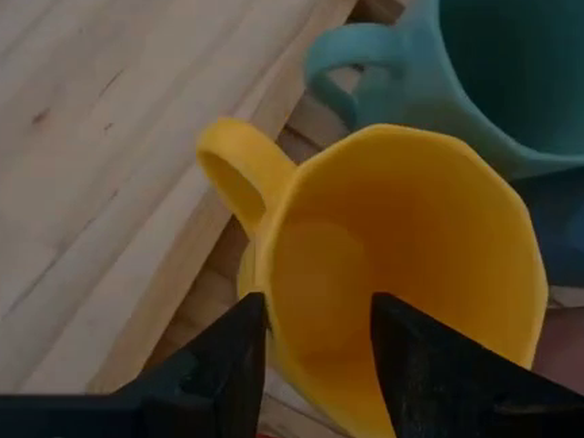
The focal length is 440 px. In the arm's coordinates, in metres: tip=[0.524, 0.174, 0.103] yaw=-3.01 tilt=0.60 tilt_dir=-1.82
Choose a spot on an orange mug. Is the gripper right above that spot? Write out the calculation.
Orange mug: pixel (392, 264)
Where the gripper would land: (253, 324)
Error right in the picture ≈ 0.051 m
Error up in the picture ≈ 0.024 m
Picture right, in the arm's axes = (cos(yaw), sin(yaw)) = (cos(-3.01), sin(-3.01)) = (-0.991, -0.131)
Picture up, in the arm's axes = (-sin(yaw), cos(yaw)) = (0.131, -0.991)
Move = error right * picture right + error up * picture up = 0.051 * (-0.991, -0.131) + 0.024 * (0.131, -0.991) = (-0.047, -0.030) m
Target = tip + move = (0.524, 0.174) + (-0.047, -0.030) = (0.477, 0.144) m
Length of the move = sqrt((-0.047)^2 + (-0.030)^2) = 0.056 m
Lined up (within 0.02 m)? 0.056 >= 0.02, so no
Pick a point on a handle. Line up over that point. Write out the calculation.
Handle: pixel (233, 165)
Where the gripper would land: (253, 324)
Error right in the picture ≈ -0.021 m
Error up in the picture ≈ 0.046 m
Picture right, in the arm's axes = (cos(yaw), sin(yaw)) = (cos(-3.01), sin(-3.01)) = (-0.991, -0.131)
Picture up, in the arm's axes = (-sin(yaw), cos(yaw)) = (0.131, -0.991)
Move = error right * picture right + error up * picture up = -0.021 * (-0.991, -0.131) + 0.046 * (0.131, -0.991) = (0.027, -0.043) m
Target = tip + move = (0.524, 0.174) + (0.027, -0.043) = (0.551, 0.131) m
Length of the move = sqrt(0.027^2 + (-0.043)^2) = 0.051 m
Already lined up (within 0.02 m)? 0.051 >= 0.02, so no
